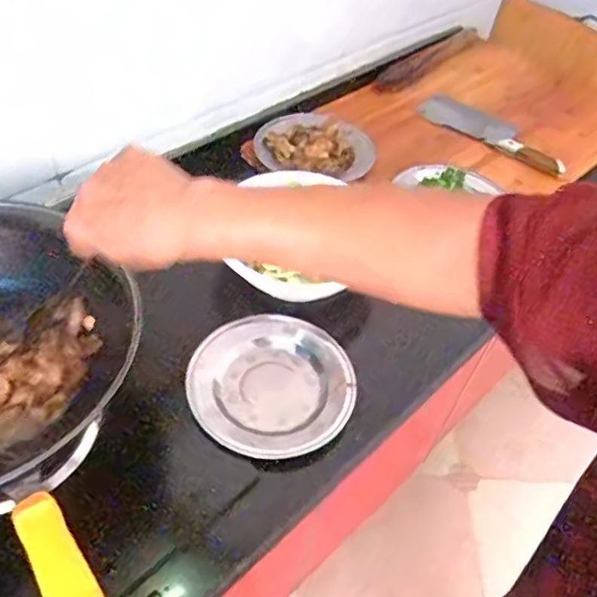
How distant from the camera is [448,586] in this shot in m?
1.51

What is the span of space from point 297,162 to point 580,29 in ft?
2.89

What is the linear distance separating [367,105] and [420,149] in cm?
14.9

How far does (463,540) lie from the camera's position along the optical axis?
60.77 inches

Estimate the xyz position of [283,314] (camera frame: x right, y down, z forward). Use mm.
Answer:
(-21, 22, 834)

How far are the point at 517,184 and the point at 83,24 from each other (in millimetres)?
1466

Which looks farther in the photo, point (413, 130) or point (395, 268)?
point (413, 130)

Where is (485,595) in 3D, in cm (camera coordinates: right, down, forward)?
(46.3, 73.7, 149.4)

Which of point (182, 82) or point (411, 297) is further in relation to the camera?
point (182, 82)

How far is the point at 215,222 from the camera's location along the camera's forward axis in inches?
15.74

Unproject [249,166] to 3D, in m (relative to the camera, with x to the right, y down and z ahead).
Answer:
(-0.091, -0.245, 1.124)

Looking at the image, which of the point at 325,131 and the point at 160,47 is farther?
the point at 160,47

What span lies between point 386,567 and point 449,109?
3.646ft

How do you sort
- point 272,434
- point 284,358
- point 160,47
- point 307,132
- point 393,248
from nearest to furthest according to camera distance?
point 393,248 < point 272,434 < point 284,358 < point 307,132 < point 160,47

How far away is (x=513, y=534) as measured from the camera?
60.31 inches

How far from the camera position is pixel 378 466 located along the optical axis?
158.1cm

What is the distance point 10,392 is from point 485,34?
1543 mm

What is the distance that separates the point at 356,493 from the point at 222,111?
3.529ft

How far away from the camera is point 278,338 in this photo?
2.676ft

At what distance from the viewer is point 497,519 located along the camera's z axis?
5.075ft

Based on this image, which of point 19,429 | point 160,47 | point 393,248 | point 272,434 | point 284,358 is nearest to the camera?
point 393,248

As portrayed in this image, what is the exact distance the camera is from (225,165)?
1128 mm

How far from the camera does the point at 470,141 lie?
1210 millimetres
